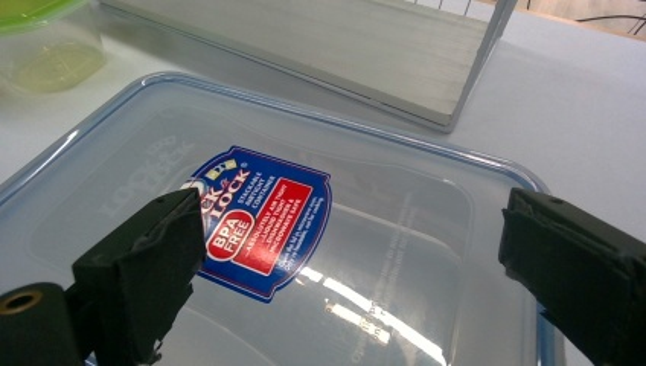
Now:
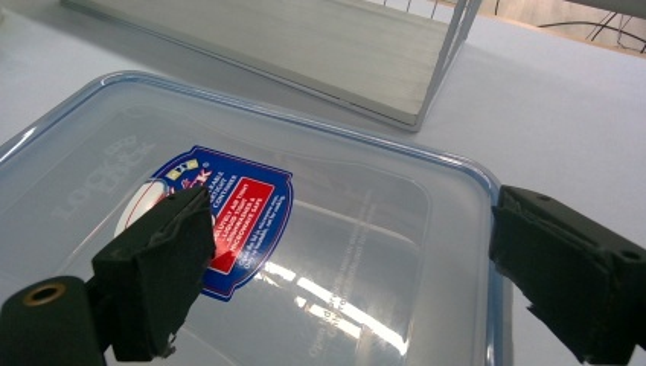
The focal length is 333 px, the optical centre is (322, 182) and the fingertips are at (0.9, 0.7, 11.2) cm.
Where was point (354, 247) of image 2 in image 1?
[395, 252]
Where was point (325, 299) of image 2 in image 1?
[365, 306]
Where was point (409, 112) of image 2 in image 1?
[442, 112]
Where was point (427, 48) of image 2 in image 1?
[461, 46]
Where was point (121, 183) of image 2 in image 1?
[162, 182]
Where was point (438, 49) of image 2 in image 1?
[474, 47]
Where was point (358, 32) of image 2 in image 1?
[389, 31]
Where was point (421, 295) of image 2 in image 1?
[464, 305]
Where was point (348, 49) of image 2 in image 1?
[379, 48]
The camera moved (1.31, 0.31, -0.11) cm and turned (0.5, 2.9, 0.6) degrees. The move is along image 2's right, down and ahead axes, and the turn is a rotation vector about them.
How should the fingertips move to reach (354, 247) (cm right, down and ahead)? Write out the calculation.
Match in image 1: (395, 252)
Lens distortion: small
Without the rotation = (395, 252) rotated by (-0.5, -2.9, -0.6) degrees = (378, 254)
Disparity in x = 378 - 354 = 24 px
Pixels from centre = 378 - 322 = 56 px
Depth = (focal length · move right - pixels from centre · move ahead) / disparity = (333 · 1.31 - 56 · (-0.11)) / 24 = (436.23 - (-6.16)) / 24 = 442.39 / 24 = 18.4 cm
Right of the camera = (x - centre x) · depth / focal length = (354 - 322) · 18.4 / 333 = 1.8 cm
Down from the camera = (y - centre y) · depth / focal length = (247 - 182) · 18.4 / 333 = 3.6 cm
From the fingertips = (right, down, depth) - fingertips = (1.8, 3.6, 18.4) - (0.9, 0.7, 11.2) = (0.9, 2.9, 7.2) cm
Between the fingers? no
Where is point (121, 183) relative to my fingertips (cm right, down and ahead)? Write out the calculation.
Match in image 1: (162, 182)
Lens distortion: small
Without the rotation = (162, 182) rotated by (-0.5, -2.9, -0.6) degrees = (141, 187)
Disparity in x = 141 - 121 = 20 px
Pixels from centre = 141 - 322 = -181 px
Depth = (focal length · move right - pixels from centre · move ahead) / disparity = (333 · 1.31 - (-181) · (-0.11)) / 20 = (436.23 - 19.91) / 20 = 416.32 / 20 = 20.8 cm
Right of the camera = (x - centre x) · depth / focal length = (121 - 322) · 20.8 / 333 = -12.6 cm
Down from the camera = (y - centre y) · depth / focal length = (183 - 182) · 20.8 / 333 = 0.1 cm
From the fingertips = (right, down, depth) - fingertips = (-12.6, 0.1, 20.8) - (0.9, 0.7, 11.2) = (-13.5, -0.6, 9.6) cm
Between the fingers? no
